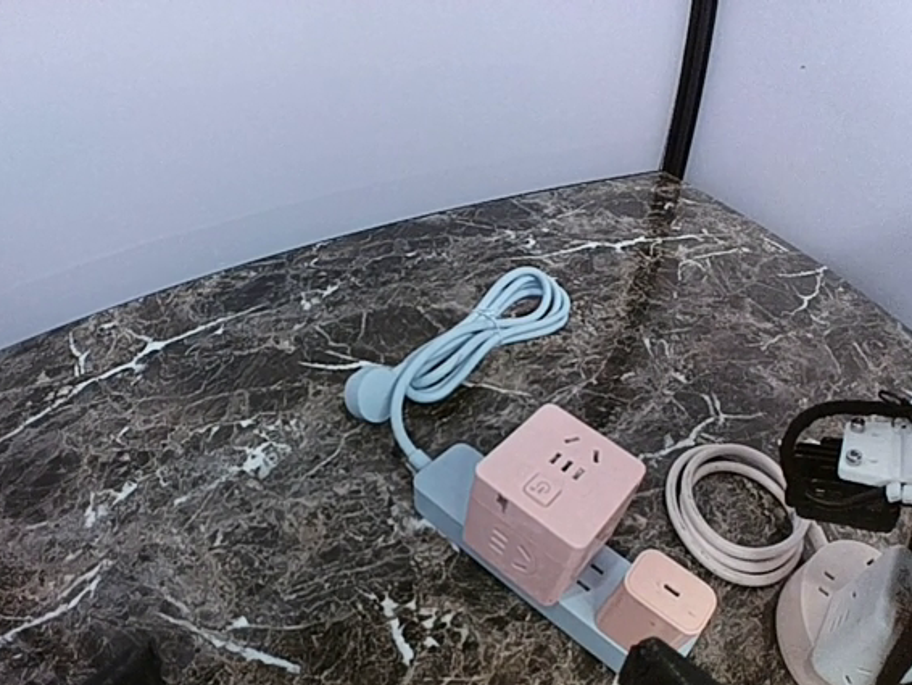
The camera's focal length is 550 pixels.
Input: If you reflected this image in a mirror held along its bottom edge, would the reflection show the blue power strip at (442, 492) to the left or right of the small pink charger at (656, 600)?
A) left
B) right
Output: A
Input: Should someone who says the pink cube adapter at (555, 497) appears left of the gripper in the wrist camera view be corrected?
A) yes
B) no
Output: A
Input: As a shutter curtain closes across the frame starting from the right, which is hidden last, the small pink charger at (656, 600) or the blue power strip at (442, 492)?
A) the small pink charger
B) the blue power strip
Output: B
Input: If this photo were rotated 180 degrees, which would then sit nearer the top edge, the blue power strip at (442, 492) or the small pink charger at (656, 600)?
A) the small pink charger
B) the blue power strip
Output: A
